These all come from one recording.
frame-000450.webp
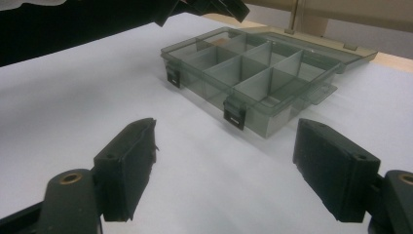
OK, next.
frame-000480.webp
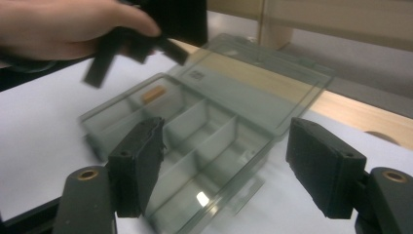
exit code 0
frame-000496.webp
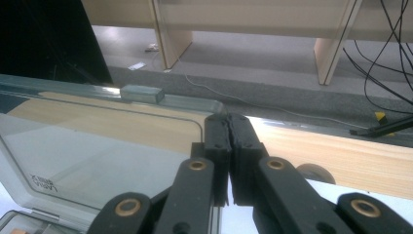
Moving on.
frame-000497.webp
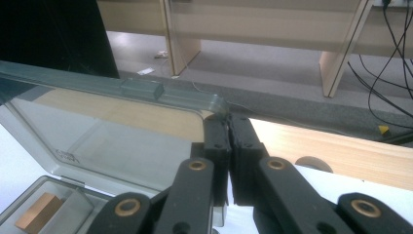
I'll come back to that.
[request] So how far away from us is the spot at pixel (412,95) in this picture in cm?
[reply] Approx. 146.3cm.
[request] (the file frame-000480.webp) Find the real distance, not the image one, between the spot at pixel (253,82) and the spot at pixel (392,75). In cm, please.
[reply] Approx. 180.9cm.
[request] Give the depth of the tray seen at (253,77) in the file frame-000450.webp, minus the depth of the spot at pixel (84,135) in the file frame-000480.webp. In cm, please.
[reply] -7.0cm.
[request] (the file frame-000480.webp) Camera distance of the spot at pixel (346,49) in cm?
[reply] Approx. 194.3cm.
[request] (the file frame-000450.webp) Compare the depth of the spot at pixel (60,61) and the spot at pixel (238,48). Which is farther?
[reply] The spot at pixel (60,61).
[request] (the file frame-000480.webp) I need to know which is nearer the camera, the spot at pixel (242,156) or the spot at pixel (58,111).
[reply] The spot at pixel (242,156).
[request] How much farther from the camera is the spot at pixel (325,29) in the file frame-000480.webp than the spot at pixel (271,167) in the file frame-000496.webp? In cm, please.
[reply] 131.9cm.
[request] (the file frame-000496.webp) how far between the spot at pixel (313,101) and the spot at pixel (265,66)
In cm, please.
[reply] Approx. 51.6cm.
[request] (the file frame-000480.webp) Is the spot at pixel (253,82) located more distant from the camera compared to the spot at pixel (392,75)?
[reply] No.
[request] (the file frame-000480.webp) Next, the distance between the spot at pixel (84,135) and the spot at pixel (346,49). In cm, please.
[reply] Approx. 230.6cm.
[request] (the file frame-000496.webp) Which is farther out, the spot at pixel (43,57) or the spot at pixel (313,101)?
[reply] The spot at pixel (313,101).
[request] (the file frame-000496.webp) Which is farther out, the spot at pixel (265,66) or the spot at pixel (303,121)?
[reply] The spot at pixel (265,66).
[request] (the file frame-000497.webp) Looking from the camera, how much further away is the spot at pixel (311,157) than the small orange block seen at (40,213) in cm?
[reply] Approx. 9.7cm.
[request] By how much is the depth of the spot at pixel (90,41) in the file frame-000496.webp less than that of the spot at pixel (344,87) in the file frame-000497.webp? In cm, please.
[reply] 31.1cm.
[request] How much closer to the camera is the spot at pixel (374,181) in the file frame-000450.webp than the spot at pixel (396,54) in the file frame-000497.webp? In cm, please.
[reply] 108.0cm.
